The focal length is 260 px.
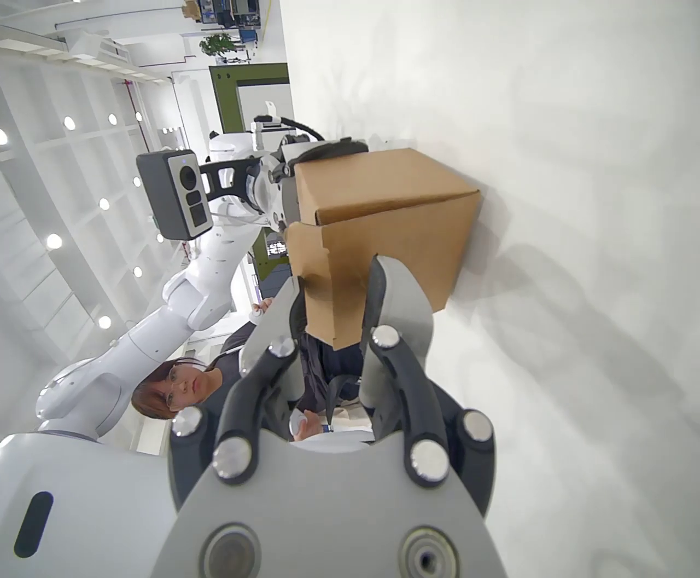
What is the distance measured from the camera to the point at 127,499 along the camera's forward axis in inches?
11.53

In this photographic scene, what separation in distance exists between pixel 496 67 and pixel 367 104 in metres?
0.146

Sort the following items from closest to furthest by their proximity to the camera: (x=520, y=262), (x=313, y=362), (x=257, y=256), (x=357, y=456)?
1. (x=357, y=456)
2. (x=520, y=262)
3. (x=313, y=362)
4. (x=257, y=256)

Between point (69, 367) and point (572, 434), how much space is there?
2.350 feet

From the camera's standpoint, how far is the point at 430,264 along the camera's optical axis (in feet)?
0.484

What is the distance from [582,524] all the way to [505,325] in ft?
0.330

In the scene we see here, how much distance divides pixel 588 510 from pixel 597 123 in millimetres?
161

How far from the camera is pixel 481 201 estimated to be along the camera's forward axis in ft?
0.441

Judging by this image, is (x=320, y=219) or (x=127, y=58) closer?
(x=320, y=219)

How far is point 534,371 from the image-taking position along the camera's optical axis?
12.2 centimetres

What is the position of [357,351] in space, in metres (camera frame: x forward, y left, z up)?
(0.774, -0.039, -0.229)

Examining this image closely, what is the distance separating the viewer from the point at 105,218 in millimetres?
4887

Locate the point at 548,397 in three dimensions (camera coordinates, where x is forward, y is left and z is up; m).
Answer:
(0.116, -0.098, -0.058)

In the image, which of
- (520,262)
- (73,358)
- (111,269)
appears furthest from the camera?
(111,269)

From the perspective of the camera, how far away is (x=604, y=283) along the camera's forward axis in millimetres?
85

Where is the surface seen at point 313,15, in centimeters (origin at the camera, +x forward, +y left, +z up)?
(29.9, 3.7, 31.7)

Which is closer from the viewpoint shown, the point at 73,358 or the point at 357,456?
the point at 357,456

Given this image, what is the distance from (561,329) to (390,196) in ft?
0.310

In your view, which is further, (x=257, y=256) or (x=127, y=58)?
(x=127, y=58)

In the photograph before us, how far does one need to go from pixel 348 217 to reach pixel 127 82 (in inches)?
352.23

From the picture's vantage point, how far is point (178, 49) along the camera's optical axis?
5.039m

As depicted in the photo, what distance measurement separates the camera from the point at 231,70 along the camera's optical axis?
674mm

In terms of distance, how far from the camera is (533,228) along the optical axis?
0.357ft
